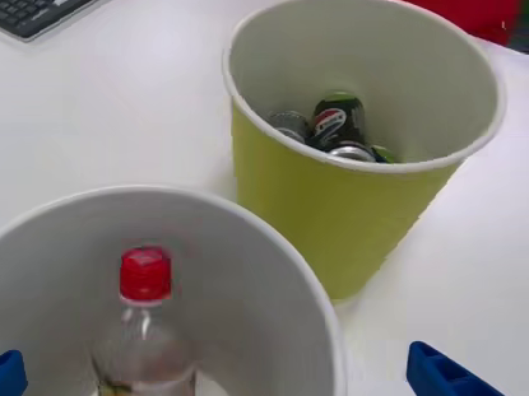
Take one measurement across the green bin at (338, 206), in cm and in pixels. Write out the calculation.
Physical span: about 20.3 cm
Edges: (238, 28), (433, 197)
Span in the image = sqrt((433 - 238)^2 + (197 - 28)^2) = 258 px
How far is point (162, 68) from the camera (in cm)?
69.6
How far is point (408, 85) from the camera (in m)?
0.450
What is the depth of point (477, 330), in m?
0.488
